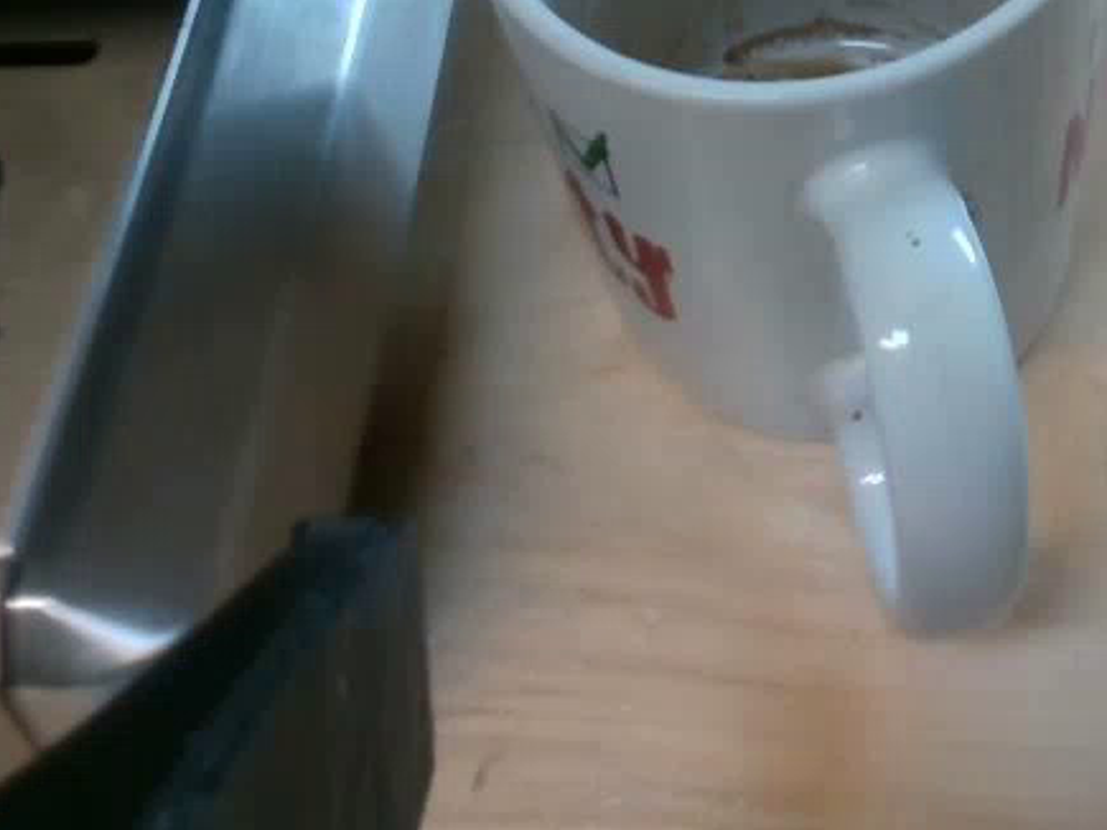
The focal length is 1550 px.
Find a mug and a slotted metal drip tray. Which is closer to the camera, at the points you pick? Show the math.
Mug: pixel (797, 92), depth ≈ 17.3 cm
Slotted metal drip tray: pixel (52, 192), depth ≈ 22.3 cm
Comparison: 17.3 < 22.3
Closer: mug
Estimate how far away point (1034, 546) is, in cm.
24.3
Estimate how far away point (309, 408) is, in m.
0.219
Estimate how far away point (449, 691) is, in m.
0.239
